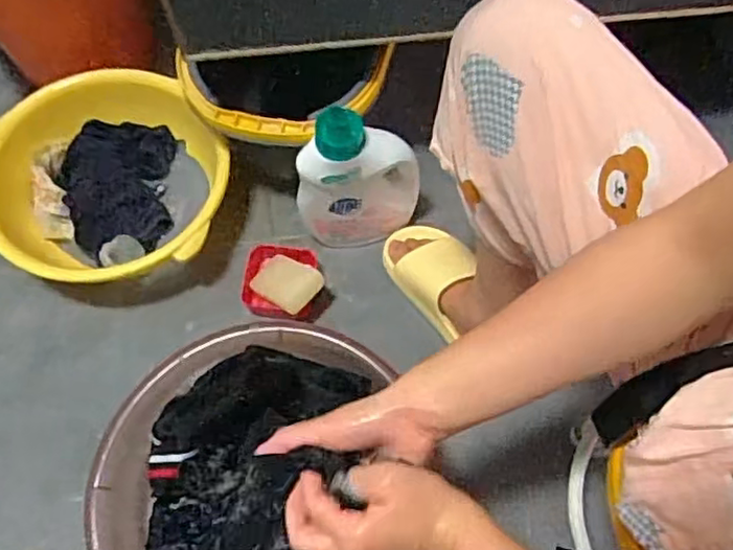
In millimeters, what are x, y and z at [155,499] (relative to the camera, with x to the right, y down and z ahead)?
(-220, 235, 730)

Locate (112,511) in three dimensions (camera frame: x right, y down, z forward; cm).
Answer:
(-27.3, 25.5, 75.4)

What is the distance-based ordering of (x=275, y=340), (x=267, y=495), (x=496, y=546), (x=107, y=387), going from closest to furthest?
(x=496, y=546) < (x=267, y=495) < (x=275, y=340) < (x=107, y=387)

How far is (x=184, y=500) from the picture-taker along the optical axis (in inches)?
28.45

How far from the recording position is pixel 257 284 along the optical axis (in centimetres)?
87.0

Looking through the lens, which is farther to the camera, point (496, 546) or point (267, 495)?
point (267, 495)

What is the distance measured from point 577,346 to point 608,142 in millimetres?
158

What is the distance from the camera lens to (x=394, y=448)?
48.5 cm

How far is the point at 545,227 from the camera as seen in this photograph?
533mm

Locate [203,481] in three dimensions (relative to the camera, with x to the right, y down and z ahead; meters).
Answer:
(-0.168, 0.214, 0.719)

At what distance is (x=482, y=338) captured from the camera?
0.46m

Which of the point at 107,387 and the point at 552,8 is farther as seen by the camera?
the point at 107,387

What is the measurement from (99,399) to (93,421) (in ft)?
0.09

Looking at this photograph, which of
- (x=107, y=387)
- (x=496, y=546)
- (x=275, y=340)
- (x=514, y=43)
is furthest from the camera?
(x=107, y=387)

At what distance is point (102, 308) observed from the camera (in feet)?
2.88

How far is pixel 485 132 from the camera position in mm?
508

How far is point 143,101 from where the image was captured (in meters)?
0.92

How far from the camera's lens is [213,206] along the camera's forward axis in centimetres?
83.5

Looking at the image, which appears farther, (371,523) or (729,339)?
(729,339)

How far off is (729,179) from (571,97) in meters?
0.13

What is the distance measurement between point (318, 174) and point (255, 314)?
0.21m

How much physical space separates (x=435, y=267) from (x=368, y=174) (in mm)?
154

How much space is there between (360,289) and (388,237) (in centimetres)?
8.5
